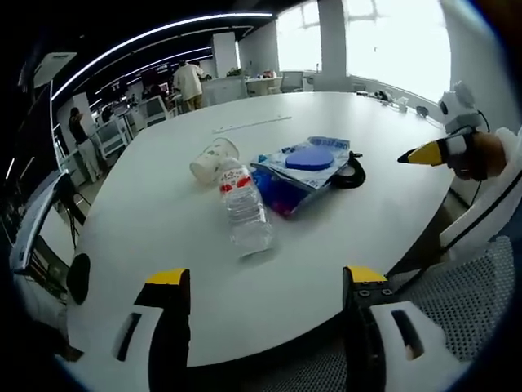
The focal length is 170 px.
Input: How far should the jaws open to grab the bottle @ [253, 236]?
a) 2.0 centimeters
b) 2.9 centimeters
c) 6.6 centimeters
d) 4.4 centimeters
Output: d) 4.4 centimeters
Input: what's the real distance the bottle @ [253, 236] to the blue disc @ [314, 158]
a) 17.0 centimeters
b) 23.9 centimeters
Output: a) 17.0 centimeters
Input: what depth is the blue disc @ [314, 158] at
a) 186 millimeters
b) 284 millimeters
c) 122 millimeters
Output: b) 284 millimeters
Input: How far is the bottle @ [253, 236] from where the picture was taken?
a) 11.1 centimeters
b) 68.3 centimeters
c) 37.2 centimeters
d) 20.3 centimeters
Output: d) 20.3 centimeters
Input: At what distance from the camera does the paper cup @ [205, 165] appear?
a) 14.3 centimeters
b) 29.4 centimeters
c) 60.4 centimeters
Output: b) 29.4 centimeters
